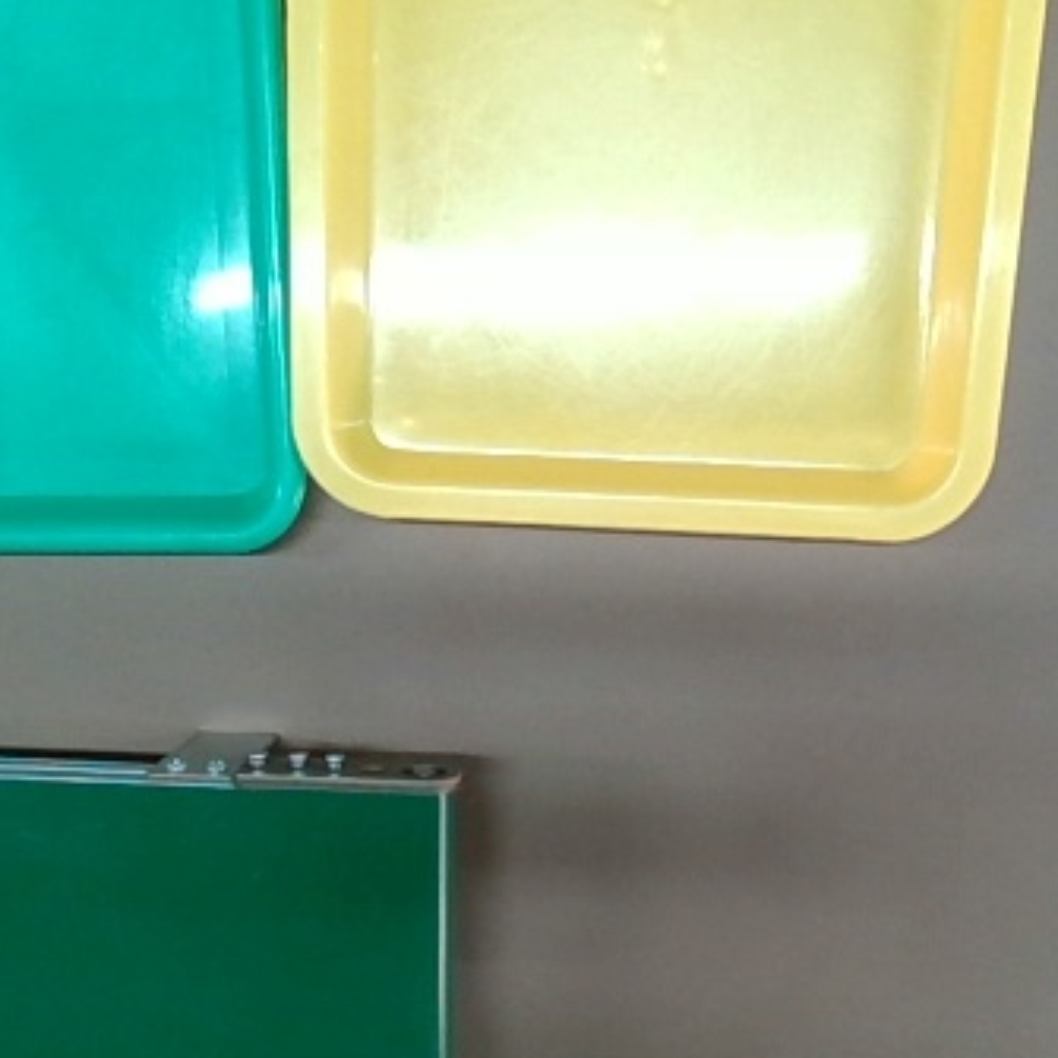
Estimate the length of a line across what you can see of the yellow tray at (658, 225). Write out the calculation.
Actual span ~ 26.4 cm
Edge pixels: (295, 241), (1018, 241)
Span in the image = 1018 - 295 = 723 px
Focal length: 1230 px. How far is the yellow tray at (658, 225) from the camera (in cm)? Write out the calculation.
Distance from the camera = focal length * actual span / span in the image = 1230 * 26.4 / 723 = 44.9 cm
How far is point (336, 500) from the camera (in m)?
0.494
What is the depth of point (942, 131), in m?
0.454
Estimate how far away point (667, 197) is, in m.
0.463
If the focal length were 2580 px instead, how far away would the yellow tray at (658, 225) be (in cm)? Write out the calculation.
Distance from the camera = focal length * actual span / span in the image = 2580 * 26.4 / 723 = 94.2 cm
